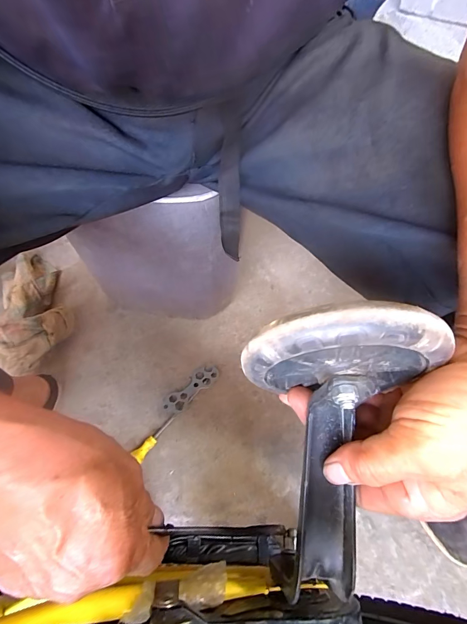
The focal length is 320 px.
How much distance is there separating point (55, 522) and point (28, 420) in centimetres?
5.0

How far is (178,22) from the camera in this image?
6.68 inches

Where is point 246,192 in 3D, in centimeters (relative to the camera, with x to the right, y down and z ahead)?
(1.4, -13.5, 36.3)

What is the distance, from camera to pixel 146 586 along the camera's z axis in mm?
201

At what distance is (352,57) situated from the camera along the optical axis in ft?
0.897

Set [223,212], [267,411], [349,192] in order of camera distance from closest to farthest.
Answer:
1. [349,192]
2. [223,212]
3. [267,411]

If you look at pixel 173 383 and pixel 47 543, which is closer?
pixel 47 543

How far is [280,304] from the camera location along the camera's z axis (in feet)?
2.291

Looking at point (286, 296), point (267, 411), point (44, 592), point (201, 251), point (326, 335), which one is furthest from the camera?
point (286, 296)

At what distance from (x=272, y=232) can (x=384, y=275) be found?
1.795 feet

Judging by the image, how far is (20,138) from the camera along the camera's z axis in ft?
0.873

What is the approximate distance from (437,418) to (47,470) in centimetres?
18.2

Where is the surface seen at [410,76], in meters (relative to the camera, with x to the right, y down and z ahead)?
(0.137, -0.182, 0.247)

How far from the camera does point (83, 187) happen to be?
12.00 inches

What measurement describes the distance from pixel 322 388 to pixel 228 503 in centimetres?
43.7

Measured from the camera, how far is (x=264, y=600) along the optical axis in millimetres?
214

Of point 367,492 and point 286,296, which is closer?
point 367,492

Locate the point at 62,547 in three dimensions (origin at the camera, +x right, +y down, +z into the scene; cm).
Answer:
(-8.2, 11.3, 15.3)

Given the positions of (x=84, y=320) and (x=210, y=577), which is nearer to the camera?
(x=210, y=577)

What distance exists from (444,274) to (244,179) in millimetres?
223

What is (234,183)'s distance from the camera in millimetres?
346

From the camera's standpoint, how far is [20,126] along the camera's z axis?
0.265 m

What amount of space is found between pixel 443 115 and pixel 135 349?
23.10 inches
